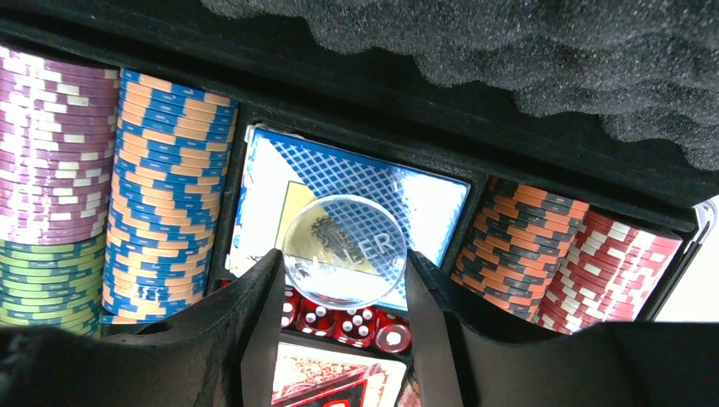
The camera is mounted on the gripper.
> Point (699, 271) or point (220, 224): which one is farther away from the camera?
point (699, 271)
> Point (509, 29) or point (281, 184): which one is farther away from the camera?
point (281, 184)
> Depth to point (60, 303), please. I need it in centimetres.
14.5
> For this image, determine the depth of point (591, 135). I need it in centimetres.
13.0
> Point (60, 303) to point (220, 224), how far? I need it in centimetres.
6.9
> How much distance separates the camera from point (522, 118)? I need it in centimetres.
12.7
